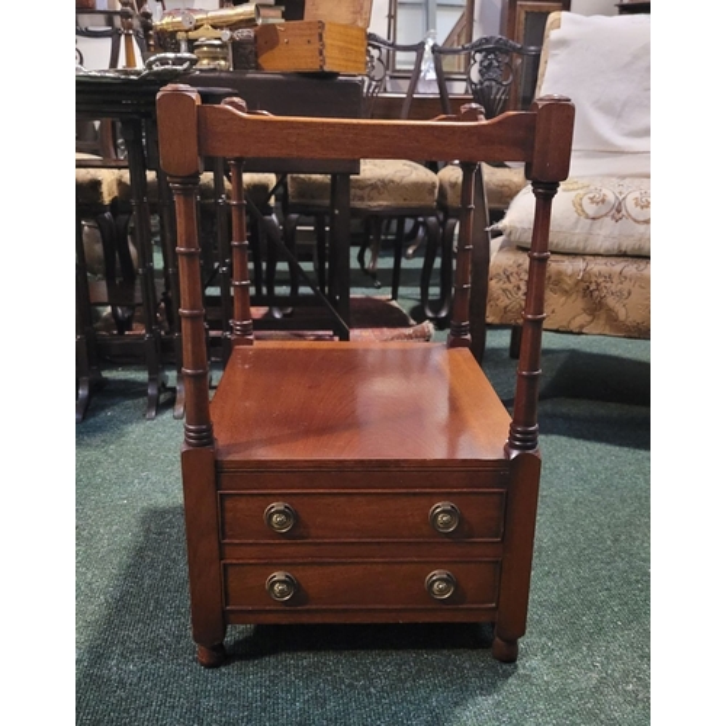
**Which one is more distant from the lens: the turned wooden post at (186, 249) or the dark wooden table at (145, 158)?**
The dark wooden table sits farther back.

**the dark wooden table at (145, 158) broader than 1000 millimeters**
no

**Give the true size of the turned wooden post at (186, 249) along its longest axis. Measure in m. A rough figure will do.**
I'd say 0.45 meters.

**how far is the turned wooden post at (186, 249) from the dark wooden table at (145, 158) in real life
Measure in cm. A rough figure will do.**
~93 centimeters

